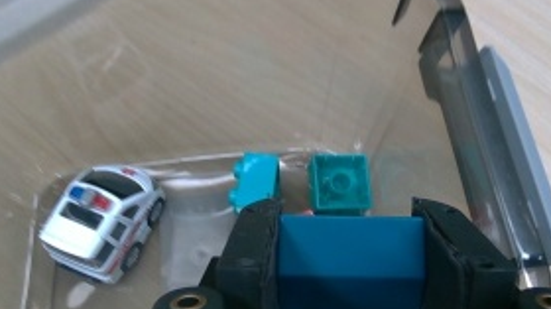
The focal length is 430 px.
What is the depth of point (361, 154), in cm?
26.3
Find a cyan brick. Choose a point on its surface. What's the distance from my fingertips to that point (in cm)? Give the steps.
Where the fingertips would meet: at (343, 229), depth ≈ 11.2 cm
Cyan brick: at (252, 178), depth ≈ 22.9 cm
Ahead = object depth - fingertip depth = 22.9 - 11.2 = 11.7 cm
Right of the fingertips ≈ -3.9 cm
Down from the fingertips ≈ -2.0 cm
Distance = √(ahead² + right² + down²) = √(11.7² + (-3.9)² + (-2.0)²) = 12.5 cm
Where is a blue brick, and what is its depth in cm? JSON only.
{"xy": [347, 272], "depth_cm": 9.0}
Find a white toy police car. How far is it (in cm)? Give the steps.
Location: (105, 217)
Opposite edges: (62, 197), (147, 239)
Size in the image = √((147 - 62)² + (239 - 197)²) = 95 px
Actual size ≈ 4.8 cm
Depth = focal length · actual size / size in the image = 430 · 4.8 / 95 = 21.7 cm
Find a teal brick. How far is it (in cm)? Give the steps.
Location: (341, 184)
Opposite edges: (309, 185), (368, 185)
Size in the image = 368 - 309 = 59 px
Actual size ≈ 3.4 cm
Depth = focal length · actual size / size in the image = 430 · 3.4 / 59 = 24.8 cm
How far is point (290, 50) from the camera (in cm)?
30.4
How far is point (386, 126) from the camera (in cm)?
21.8
